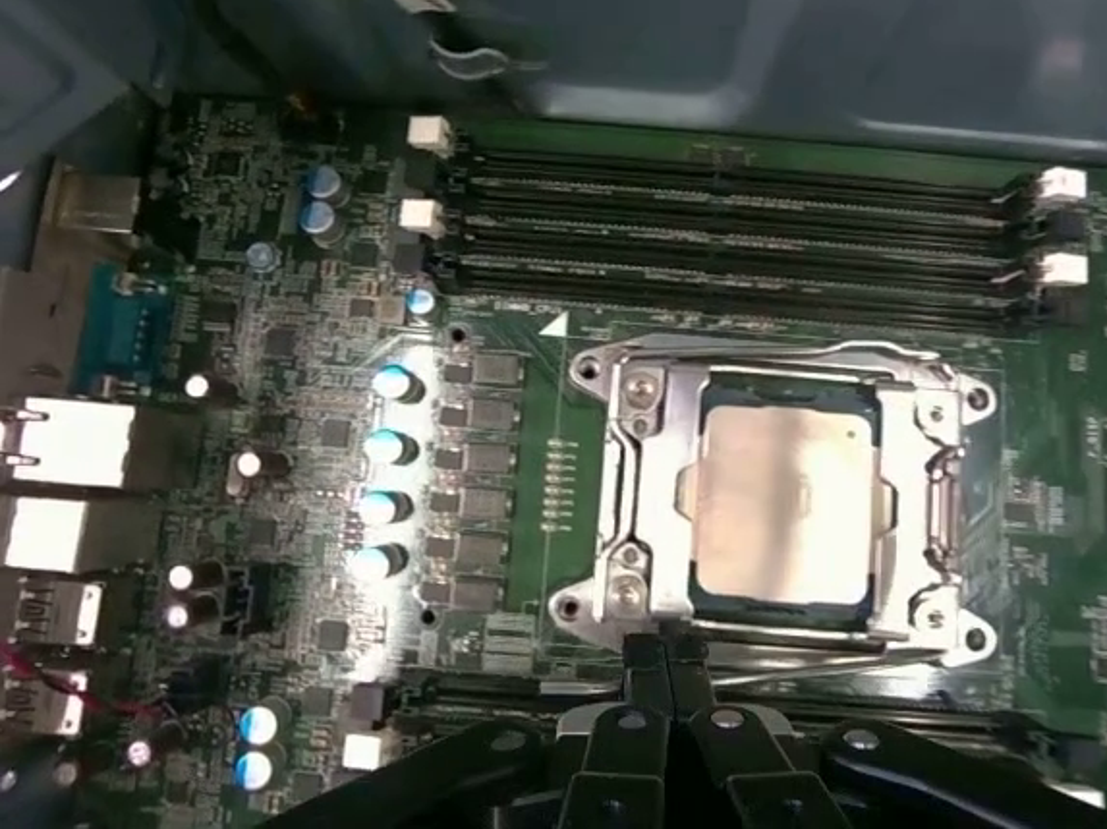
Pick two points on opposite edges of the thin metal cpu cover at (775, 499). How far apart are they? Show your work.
Actual size ≈ 7.6 cm
Edge pixels: (769, 678), (781, 347)
Apparent size = √((781 − 769)² + (678 − 347)²) = 331 px
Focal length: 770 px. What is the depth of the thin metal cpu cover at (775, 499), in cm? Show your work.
Distance = focal length × actual size / apparent size = 770 × 7.6 / 331 = 17.7 cm
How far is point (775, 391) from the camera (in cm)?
17.9
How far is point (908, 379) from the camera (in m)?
0.181
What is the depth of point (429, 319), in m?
0.183
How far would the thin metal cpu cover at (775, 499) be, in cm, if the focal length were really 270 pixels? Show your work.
Distance = focal length × actual size / apparent size = 270 × 7.6 / 331 = 6.2 cm
